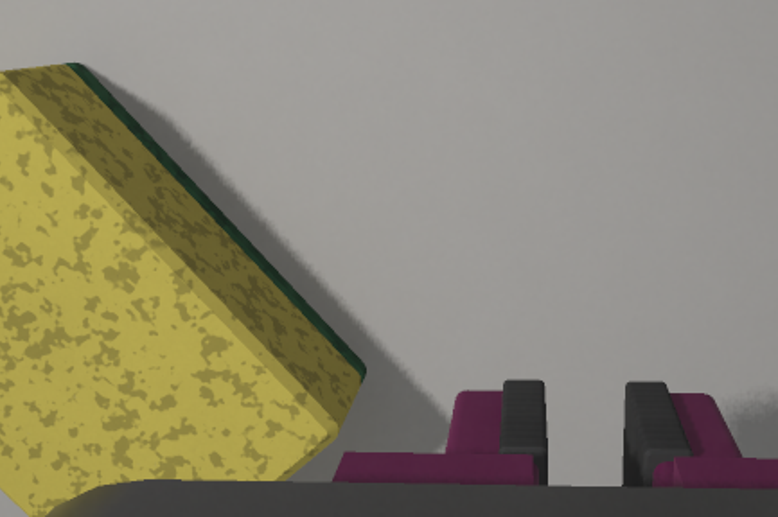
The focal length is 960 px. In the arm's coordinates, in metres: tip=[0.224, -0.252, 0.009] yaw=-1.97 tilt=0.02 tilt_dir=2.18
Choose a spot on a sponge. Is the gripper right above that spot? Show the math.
Sponge: at (110, 307)
Where the gripper would land: (568, 301)
Offset right in the image ≈ -0.095 m
Offset up in the image ≈ 0.009 m
Image right, in the arm's axes = (cos(yaw), sin(yaw)) = (cos(-1.97), sin(-1.97)) = (-0.389, -0.921)
Image up, in the arm's axes = (-sin(yaw), cos(yaw)) = (0.921, -0.389)
Move = offset right · image right + offset up · image up = -0.095 · (-0.389, -0.921) + 0.009 · (0.921, -0.389) = (0.045, 0.084) m
New position = tip + move = (0.224, -0.252) + (0.045, 0.084) = (0.269, -0.168) m
Length of the move = √(0.045² + 0.084²) = 0.095 m
Lined up (within 0.02 m)? 0.095 ≥ 0.02, so no
